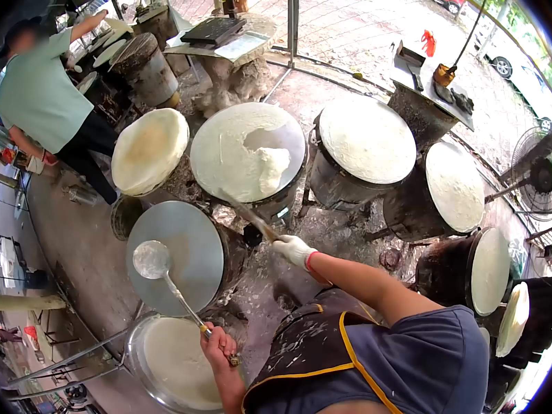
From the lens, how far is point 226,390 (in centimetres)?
30.5

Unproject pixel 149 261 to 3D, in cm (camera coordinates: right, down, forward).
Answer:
(-30.8, 13.4, 44.0)

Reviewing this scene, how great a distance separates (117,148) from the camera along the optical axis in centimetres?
71.6

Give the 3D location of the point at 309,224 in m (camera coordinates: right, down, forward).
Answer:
(0.233, 0.124, 1.459)

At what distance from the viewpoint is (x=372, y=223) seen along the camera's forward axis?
1467 mm

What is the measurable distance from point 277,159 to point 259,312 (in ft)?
3.66

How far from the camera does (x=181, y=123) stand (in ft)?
2.35

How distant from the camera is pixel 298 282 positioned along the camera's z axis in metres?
1.35

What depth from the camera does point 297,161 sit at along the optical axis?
0.67 m

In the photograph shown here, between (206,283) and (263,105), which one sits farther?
(263,105)

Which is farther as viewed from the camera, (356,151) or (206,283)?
(356,151)

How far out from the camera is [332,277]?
457 millimetres

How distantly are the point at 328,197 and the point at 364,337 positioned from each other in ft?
2.71

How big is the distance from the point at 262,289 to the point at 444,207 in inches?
46.74

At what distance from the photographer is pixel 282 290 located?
1366mm

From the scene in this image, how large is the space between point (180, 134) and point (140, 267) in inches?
19.85

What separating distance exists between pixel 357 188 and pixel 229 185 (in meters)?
0.51

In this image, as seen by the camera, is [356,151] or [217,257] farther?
[356,151]

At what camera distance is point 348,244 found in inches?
55.86

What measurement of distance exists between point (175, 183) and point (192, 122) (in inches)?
47.91

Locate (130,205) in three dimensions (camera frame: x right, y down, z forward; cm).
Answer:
(-94.4, -1.3, 114.7)
